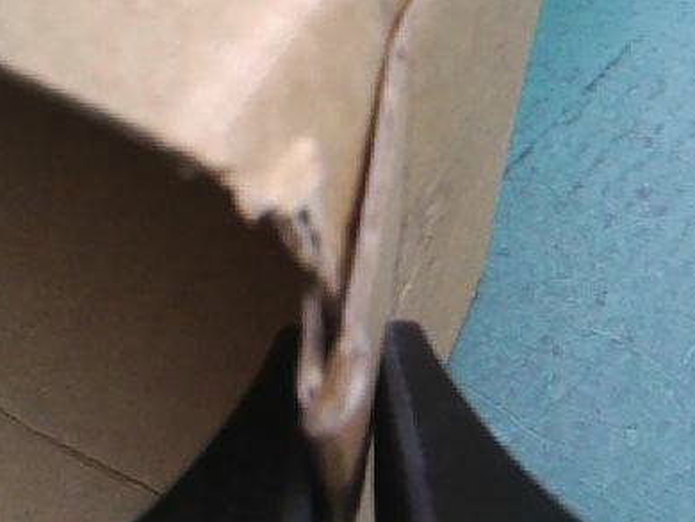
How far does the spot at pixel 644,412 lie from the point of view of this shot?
About 0.250 meters.

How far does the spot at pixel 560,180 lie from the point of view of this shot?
About 0.278 meters.

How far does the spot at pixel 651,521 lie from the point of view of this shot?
About 0.239 meters.

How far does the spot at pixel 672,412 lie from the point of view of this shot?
About 0.250 meters.

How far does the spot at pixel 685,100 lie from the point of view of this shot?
About 0.289 meters.

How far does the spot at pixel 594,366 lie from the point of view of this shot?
About 0.255 meters.

